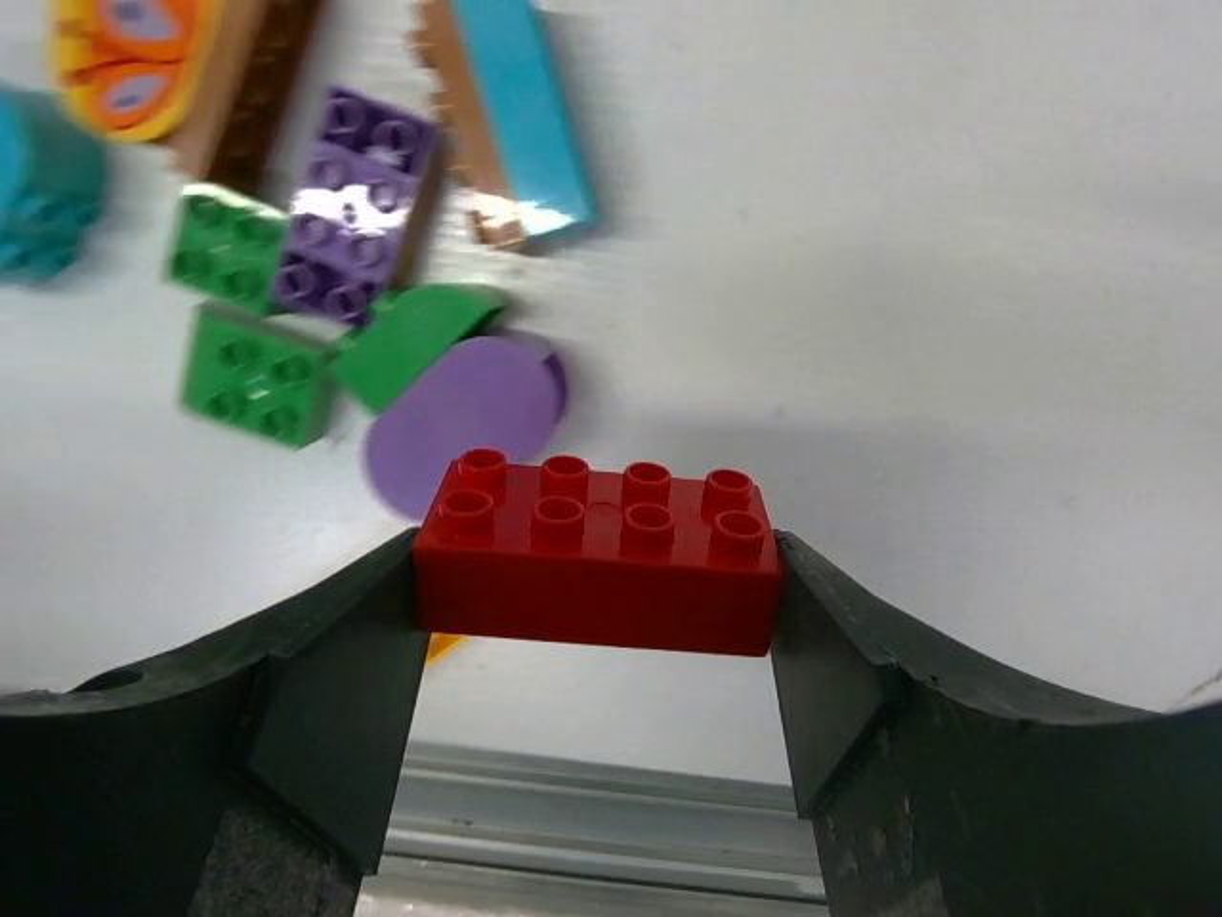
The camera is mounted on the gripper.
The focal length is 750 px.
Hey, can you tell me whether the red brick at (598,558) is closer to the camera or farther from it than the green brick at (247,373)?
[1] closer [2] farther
1
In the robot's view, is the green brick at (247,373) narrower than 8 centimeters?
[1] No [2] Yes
2
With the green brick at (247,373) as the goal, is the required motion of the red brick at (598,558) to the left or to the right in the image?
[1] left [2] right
1
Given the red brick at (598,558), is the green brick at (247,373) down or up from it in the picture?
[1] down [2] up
2
